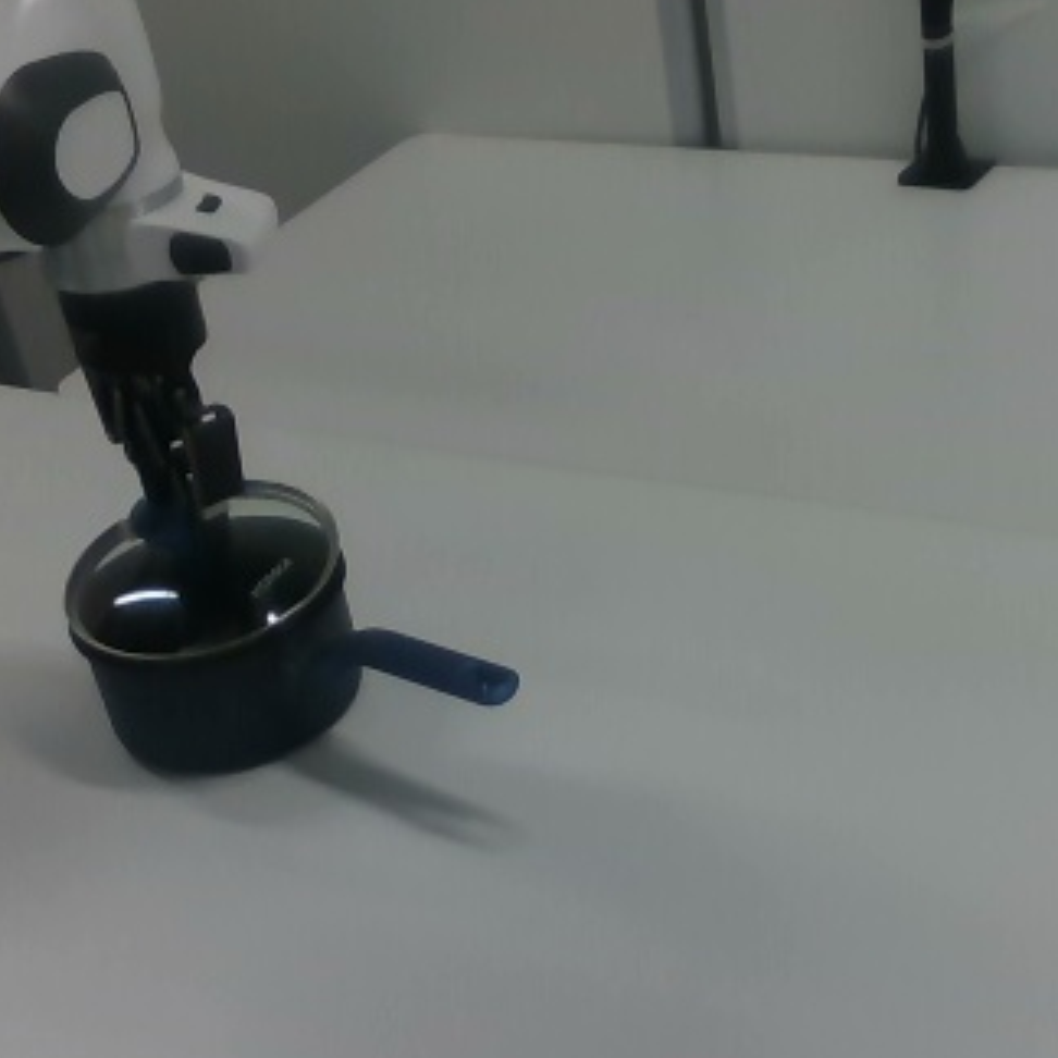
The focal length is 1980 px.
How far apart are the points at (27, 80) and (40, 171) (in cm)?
4.4
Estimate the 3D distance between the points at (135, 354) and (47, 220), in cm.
14.7
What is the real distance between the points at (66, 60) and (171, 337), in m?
0.180
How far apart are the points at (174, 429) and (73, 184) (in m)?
0.204
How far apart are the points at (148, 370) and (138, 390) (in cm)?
3.8
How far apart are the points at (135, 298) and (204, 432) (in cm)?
8.2
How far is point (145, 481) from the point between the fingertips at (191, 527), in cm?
4.0
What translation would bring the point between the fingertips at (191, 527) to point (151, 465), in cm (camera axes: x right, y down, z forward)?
-2.4, -3.8, -0.1
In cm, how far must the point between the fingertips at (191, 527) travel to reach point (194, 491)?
7.2
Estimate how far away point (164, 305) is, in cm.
110.4
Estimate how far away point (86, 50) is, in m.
1.000
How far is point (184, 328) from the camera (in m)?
1.119
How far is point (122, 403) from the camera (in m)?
1.162
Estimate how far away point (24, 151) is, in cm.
94.6
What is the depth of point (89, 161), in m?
0.981
